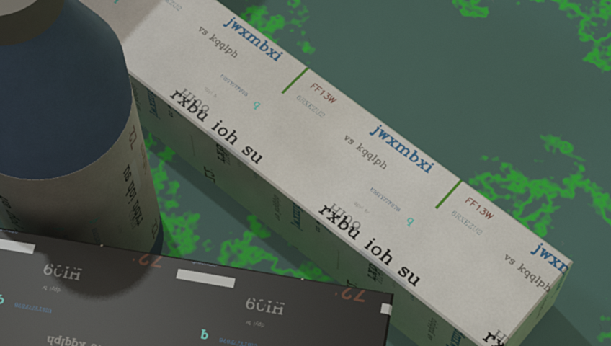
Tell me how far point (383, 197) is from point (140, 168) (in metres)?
0.084

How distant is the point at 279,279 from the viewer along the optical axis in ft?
1.208

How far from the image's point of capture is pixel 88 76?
1.131 ft

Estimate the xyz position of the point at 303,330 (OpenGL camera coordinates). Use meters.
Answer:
(-0.001, -0.045, -0.361)

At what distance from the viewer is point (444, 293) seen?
0.410 metres

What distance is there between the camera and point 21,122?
0.342 meters

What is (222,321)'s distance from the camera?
0.362 meters

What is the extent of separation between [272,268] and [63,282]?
0.106m

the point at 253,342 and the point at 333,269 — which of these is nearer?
the point at 253,342

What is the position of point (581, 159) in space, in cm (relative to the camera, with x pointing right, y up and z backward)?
(10.5, 0.5, -47.7)

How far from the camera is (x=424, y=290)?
0.411m

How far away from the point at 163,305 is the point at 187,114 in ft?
0.317

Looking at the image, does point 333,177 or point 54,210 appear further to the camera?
point 333,177

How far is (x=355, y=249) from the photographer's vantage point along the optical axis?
41.8 cm

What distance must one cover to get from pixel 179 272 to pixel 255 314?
0.086 ft

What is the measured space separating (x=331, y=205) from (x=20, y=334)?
0.116m

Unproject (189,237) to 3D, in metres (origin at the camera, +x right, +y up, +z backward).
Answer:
(-0.042, -0.024, -0.461)

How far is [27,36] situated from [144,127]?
162mm

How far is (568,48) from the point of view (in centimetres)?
50.0

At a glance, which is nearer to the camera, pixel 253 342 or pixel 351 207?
pixel 253 342

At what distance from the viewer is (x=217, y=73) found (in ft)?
1.473
